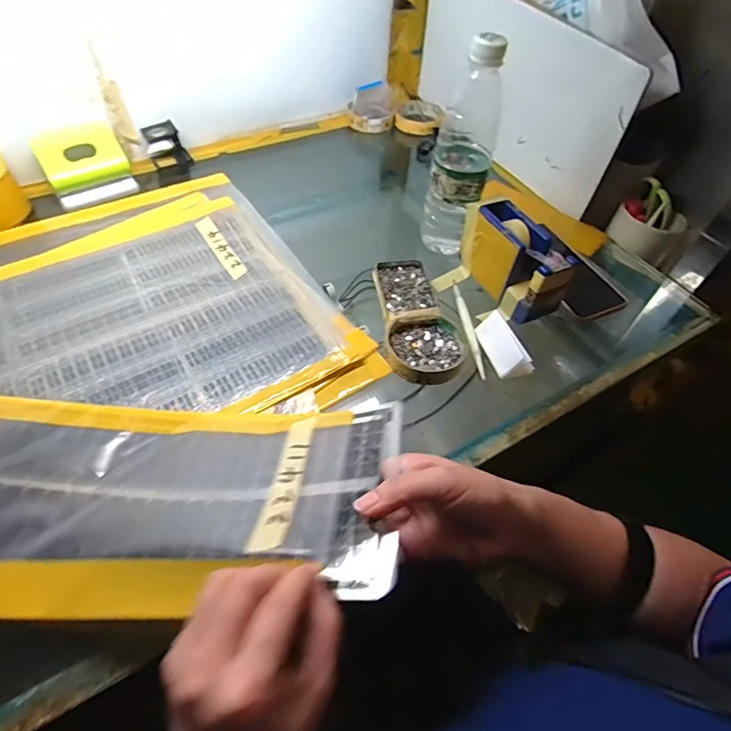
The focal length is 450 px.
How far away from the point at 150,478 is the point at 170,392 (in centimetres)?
9.0

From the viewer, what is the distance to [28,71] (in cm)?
70.2

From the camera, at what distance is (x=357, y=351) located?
0.462 meters

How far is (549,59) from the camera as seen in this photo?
22.15 inches

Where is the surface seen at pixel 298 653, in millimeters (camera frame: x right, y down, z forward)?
(-36, 154, 242)

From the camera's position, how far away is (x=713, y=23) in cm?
53.3

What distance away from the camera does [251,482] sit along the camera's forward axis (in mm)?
351

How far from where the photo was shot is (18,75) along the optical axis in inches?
27.32

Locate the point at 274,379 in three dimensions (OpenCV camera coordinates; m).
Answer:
(-0.088, 0.014, 0.440)

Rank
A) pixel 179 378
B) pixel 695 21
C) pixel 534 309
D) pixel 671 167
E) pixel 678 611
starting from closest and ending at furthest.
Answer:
pixel 678 611, pixel 179 378, pixel 534 309, pixel 695 21, pixel 671 167

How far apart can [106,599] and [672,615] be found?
1.252 ft

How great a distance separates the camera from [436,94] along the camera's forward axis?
825 mm

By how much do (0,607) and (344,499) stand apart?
23.9cm

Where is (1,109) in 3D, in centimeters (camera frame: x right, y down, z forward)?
(-55.5, -39.0, 68.9)

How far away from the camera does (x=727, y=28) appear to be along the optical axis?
522mm

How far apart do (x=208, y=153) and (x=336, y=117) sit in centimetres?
23.4

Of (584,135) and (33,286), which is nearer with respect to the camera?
(33,286)

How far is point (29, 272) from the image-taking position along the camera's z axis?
52.0cm

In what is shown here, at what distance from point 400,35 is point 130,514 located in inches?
34.21

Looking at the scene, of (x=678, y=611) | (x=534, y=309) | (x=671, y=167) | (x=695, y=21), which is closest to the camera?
(x=678, y=611)

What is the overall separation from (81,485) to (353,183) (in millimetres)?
793

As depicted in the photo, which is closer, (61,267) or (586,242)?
(61,267)
